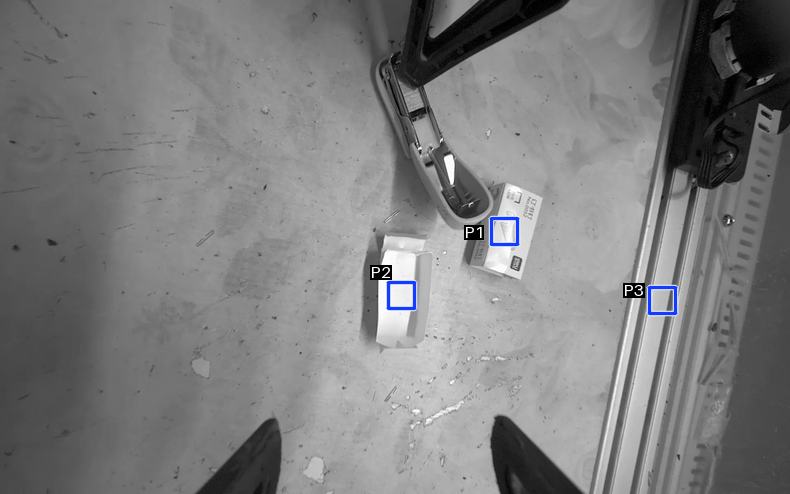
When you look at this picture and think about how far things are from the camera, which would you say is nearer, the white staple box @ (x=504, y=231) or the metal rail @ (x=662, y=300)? The white staple box
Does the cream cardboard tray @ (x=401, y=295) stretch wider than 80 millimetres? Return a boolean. False
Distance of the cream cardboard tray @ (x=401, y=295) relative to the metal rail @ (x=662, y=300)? 231 millimetres
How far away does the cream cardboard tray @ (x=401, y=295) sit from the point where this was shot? 187 millimetres
